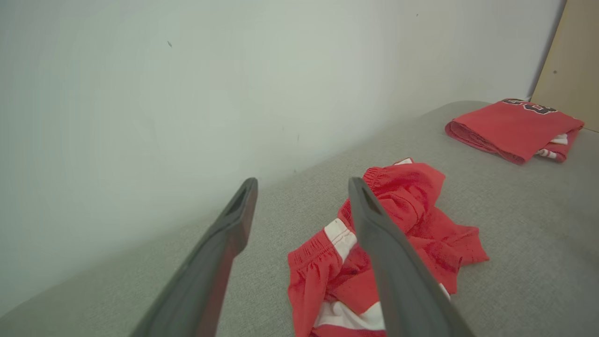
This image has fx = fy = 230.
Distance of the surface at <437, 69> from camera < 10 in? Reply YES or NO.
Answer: NO
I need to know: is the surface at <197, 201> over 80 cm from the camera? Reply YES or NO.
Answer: NO
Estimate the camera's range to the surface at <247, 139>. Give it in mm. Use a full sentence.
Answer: The surface at <247, 139> sits 511 mm from the camera.
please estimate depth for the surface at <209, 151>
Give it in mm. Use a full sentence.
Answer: Relative to the camera, the surface at <209, 151> sits at a depth of 481 mm.
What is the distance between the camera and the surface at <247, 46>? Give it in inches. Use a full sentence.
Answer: The surface at <247, 46> is at a depth of 16.9 in.
